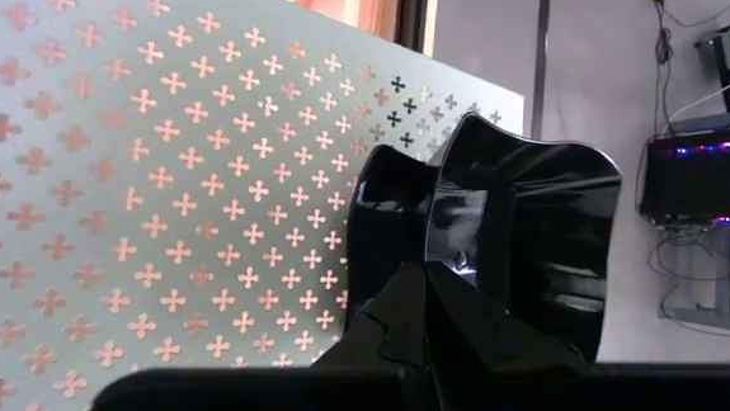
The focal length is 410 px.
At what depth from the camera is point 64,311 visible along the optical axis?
120 mm

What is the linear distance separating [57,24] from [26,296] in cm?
7.8

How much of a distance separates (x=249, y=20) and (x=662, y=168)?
7.982ft

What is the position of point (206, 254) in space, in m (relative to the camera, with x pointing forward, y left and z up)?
(0.141, 0.053, -0.016)

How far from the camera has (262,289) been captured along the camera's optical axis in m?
0.15

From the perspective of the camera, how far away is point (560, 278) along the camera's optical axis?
0.15m

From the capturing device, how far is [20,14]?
0.12 m

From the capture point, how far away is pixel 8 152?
11.4cm

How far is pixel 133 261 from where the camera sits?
129 mm

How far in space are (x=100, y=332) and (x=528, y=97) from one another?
174.5cm

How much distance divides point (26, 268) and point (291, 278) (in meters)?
0.08

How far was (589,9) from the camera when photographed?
185.2cm

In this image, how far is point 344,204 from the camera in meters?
0.17

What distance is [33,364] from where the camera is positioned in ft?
0.38

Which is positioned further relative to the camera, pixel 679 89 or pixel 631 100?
pixel 679 89

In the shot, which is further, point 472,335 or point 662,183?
point 662,183

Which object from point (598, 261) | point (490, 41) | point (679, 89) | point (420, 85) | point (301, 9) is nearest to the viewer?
point (598, 261)

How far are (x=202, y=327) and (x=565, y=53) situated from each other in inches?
78.43

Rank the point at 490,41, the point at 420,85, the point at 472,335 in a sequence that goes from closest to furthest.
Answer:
the point at 472,335
the point at 420,85
the point at 490,41

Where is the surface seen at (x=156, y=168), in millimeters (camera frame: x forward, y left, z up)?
(133, 66, 12)

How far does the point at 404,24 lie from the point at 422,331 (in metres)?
0.35

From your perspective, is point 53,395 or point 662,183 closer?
point 53,395

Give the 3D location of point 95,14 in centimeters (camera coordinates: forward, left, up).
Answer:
(12.9, 8.2, 5.8)
